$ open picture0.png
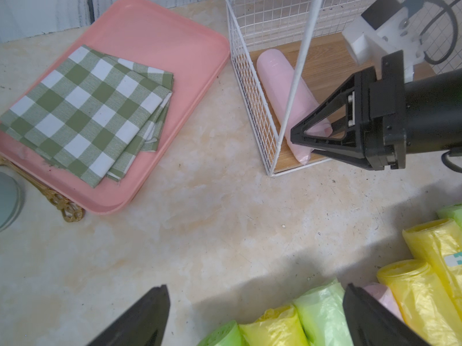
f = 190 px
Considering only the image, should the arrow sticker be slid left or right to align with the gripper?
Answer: Left.
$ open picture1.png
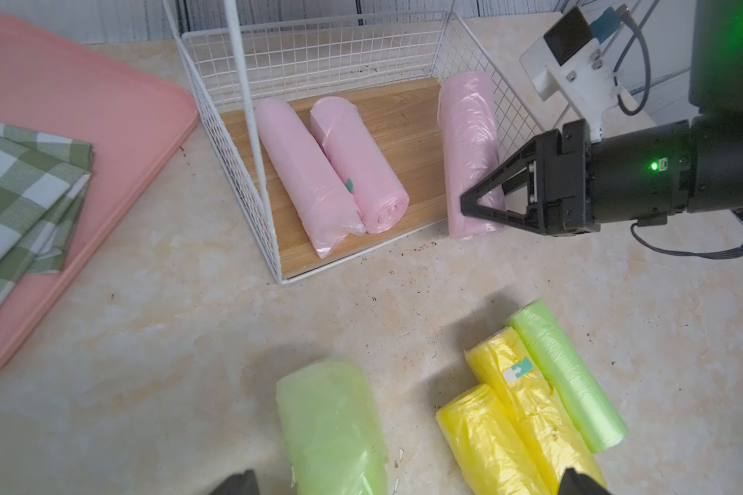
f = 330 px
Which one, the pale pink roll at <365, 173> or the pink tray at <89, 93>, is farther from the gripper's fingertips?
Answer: The pink tray.
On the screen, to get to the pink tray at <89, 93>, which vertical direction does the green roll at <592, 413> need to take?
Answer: Up.
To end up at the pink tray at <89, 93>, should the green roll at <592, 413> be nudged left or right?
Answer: Left.
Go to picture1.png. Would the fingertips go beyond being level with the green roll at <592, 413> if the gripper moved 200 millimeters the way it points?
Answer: Yes.
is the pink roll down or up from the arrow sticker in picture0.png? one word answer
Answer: Up.
